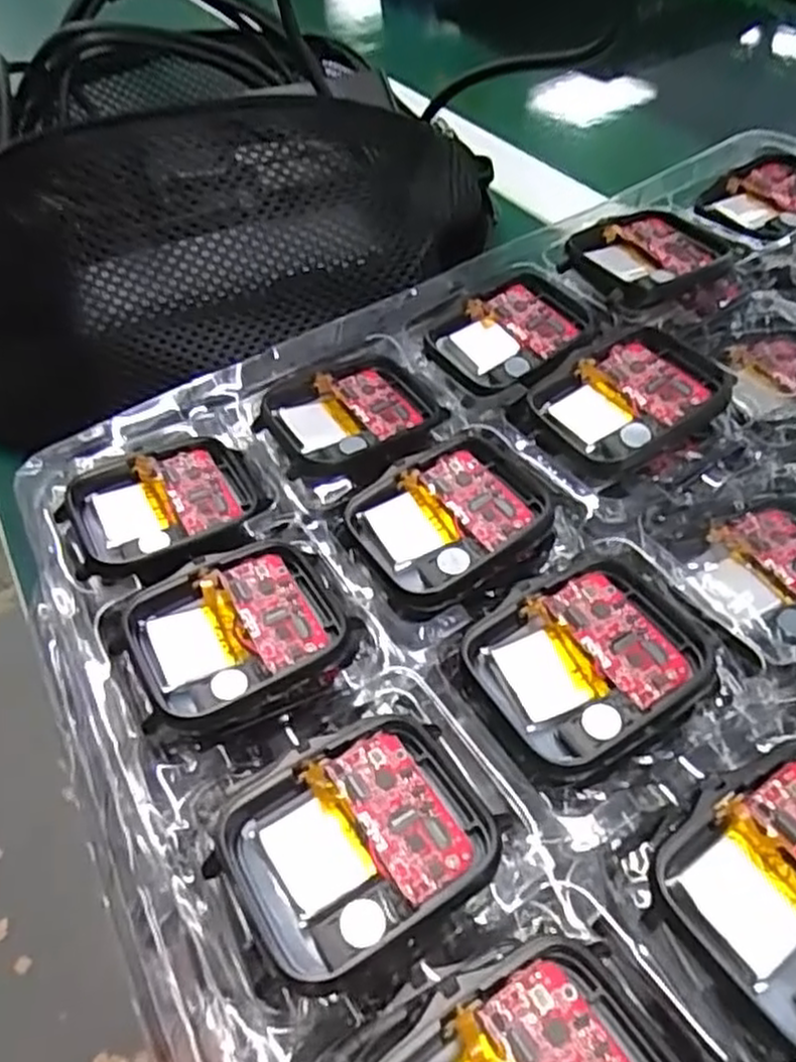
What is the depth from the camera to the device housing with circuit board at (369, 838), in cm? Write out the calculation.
Opposite edges: (250, 927), (458, 772)
Physical size parallel to the image plane ~ 4.6 cm
Apparent size = sqrt((458 - 250)**2 + (927 - 772)**2) = 259 px
Focal length ~ 760 px
Distance = focal length * physical size / apparent size = 760 * 4.6 / 259 = 13.5 cm
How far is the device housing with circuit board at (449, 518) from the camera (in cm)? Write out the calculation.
Opposite edges: (379, 572), (525, 467)
Physical size parallel to the image plane ~ 4.3 cm
Apparent size = sqrt((525 - 379)**2 + (572 - 467)**2) = 180 px
Distance = focal length * physical size / apparent size = 760 * 4.3 / 180 = 18.2 cm
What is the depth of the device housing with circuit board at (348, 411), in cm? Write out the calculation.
Opposite edges: (255, 429), (420, 386)
Physical size parallel to the image plane ~ 4.8 cm
Apparent size = sqrt((420 - 255)**2 + (429 - 386)**2) = 171 px
Distance = focal length * physical size / apparent size = 760 * 4.8 / 171 = 21.3 cm
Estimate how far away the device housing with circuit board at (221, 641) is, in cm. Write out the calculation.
Opposite edges: (139, 681), (339, 597)
Physical size parallel to the image plane ~ 4.7 cm
Apparent size = sqrt((339 - 139)**2 + (681 - 597)**2) = 217 px
Distance = focal length * physical size / apparent size = 760 * 4.7 / 217 = 16.5 cm
